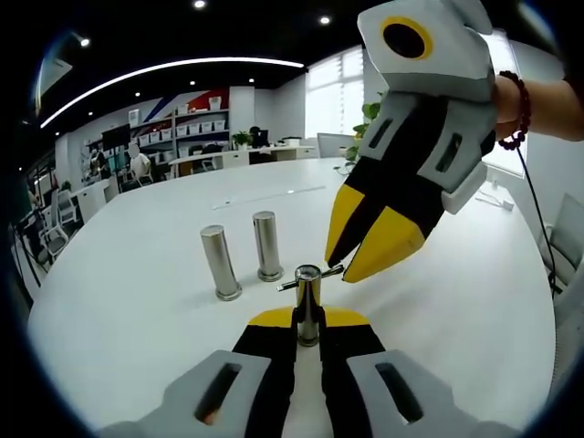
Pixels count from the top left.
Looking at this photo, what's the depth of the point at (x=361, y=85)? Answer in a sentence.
The camera is separated from the point at (x=361, y=85) by 102.9 inches.

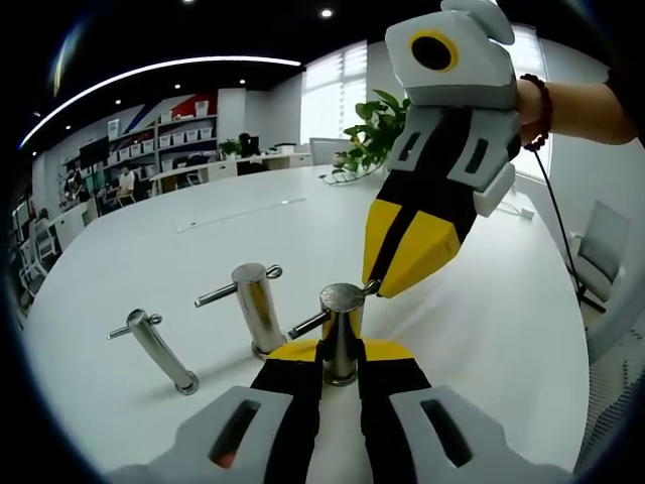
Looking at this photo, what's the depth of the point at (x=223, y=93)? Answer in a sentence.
The camera is separated from the point at (x=223, y=93) by 148.9 inches.

